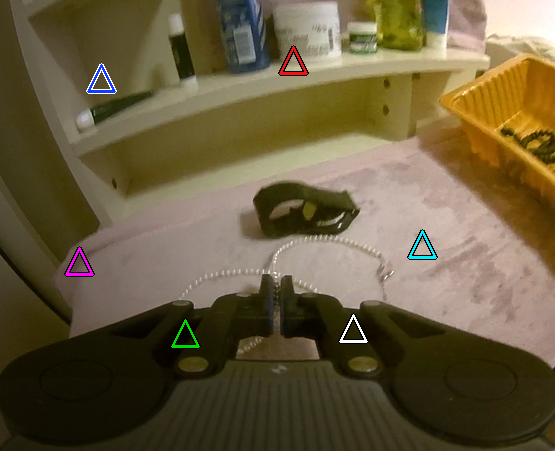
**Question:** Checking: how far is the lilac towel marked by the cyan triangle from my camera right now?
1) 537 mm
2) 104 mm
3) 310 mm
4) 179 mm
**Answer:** 4

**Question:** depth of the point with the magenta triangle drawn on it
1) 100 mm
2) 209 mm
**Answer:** 2

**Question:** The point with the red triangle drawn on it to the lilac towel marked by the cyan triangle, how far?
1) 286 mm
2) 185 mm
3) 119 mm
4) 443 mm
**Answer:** 2

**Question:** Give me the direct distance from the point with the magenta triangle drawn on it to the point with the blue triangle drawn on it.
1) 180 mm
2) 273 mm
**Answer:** 1

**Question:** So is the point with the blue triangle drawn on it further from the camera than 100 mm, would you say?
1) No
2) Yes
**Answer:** 2

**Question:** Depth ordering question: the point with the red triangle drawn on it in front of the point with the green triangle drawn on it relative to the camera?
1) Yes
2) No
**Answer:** 2

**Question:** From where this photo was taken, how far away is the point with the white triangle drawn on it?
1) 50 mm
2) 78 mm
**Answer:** 2

